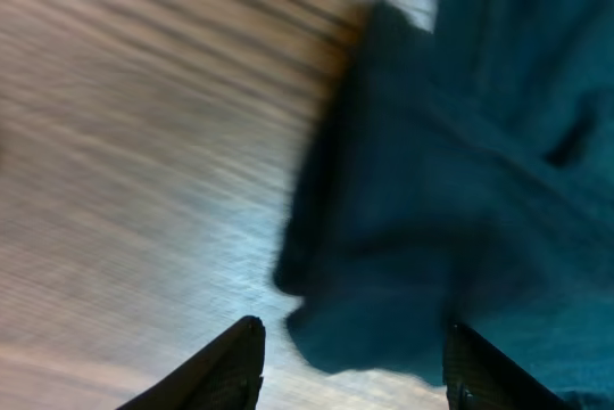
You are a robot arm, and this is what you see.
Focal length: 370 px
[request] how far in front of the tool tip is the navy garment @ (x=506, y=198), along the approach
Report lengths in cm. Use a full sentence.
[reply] Ignoring sideways offset, the navy garment @ (x=506, y=198) is ahead of the fingertips along the gripper's axis by 3.9 centimeters.
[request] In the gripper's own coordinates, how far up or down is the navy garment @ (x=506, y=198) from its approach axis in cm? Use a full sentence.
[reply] In the wrist view, the vertical jog that puts the tool tip in line with the navy garment @ (x=506, y=198) is 2.1 centimeters up.
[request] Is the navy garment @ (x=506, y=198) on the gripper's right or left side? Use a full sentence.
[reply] To bring the tool in line with the navy garment @ (x=506, y=198), nudge it right.
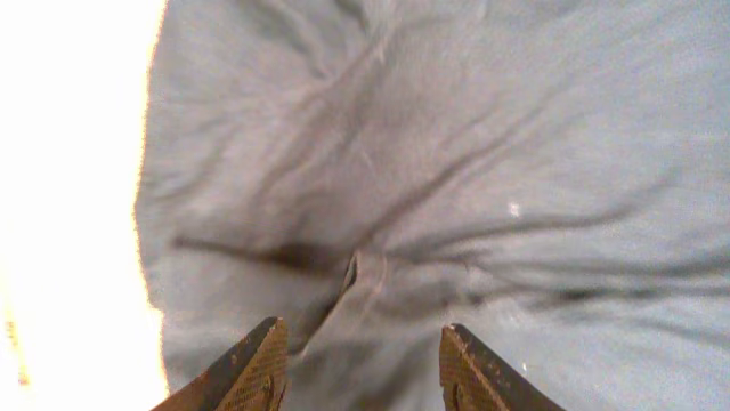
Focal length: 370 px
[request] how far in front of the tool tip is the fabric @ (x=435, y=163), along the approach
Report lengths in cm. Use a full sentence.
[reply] Ignoring sideways offset, the fabric @ (x=435, y=163) is ahead of the fingertips along the gripper's axis by 11.9 centimeters.
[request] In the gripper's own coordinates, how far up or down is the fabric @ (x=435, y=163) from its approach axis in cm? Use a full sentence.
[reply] In the wrist view, the vertical jog that puts the tool tip in line with the fabric @ (x=435, y=163) is 0.5 centimeters up.
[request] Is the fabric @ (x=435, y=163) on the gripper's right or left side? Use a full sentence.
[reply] To bring the tool in line with the fabric @ (x=435, y=163), nudge it right.
